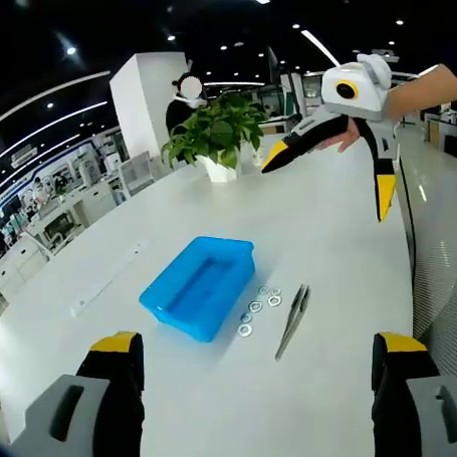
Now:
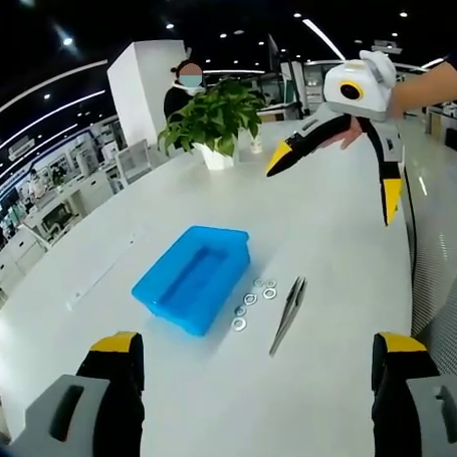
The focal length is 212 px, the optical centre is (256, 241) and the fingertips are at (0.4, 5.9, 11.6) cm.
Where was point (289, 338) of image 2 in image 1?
[293, 343]
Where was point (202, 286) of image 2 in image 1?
[208, 295]
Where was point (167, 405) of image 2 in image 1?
[171, 408]
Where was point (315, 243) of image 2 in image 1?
[318, 252]
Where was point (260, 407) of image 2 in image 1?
[265, 409]
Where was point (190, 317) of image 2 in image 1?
[197, 324]
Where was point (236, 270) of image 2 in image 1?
[241, 279]
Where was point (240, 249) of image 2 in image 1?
[245, 258]
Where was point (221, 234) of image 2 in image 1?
[226, 244]
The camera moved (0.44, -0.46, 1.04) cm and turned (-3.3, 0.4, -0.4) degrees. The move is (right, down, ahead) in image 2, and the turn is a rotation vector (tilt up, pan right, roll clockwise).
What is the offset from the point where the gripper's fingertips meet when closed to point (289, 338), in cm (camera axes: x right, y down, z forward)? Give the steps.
Same point in image 1: (293, 343)
Lens distortion: too large to triangulate
Estimated depth ~ 23.0 cm
Right of the camera ~ 3.9 cm
Down from the camera ~ 11.5 cm
From the fingertips = (right, down, depth) - fingertips = (3.9, 11.5, 23.0) - (0.4, 5.9, 11.6) = (3.5, 5.6, 11.4) cm
Between the fingers? no
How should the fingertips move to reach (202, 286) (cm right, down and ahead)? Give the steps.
Same point in image 1: (208, 295)
Lens distortion: small
Without the rotation = (208, 295) rotated by (3.3, -0.4, 0.4) degrees = (207, 282)
Disparity in x = 207 - 202 = 5 px, too small to triangulate
Estimated depth ~ 31.8 cm
Right of the camera ~ -8.4 cm
Down from the camera ~ 7.1 cm
From the fingertips = (right, down, depth) - fingertips = (-8.4, 7.1, 31.8) - (0.4, 5.9, 11.6) = (-8.8, 1.2, 20.2) cm
Between the fingers? no
